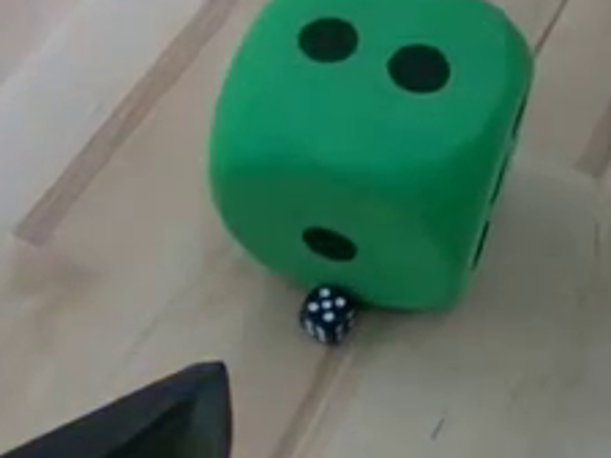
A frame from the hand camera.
Depth of the spot at (361, 312) from the viewer in millimetres? Return JSON.
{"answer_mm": 293}

What's the camera's distance to the spot at (576, 203) in millimetres? Return JSON.
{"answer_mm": 306}

Work out how far the spot at (544, 317) is from the camera's viewpoint. I need it in millimetres. Return JSON.
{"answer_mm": 285}

Can you tell if the spot at (443, 372) is more than 500 mm away from the camera? Return JSON.
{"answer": false}

how far away is the spot at (124, 246) from the spot at (208, 257)
I need it in millimetres. Return JSON.
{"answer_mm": 29}

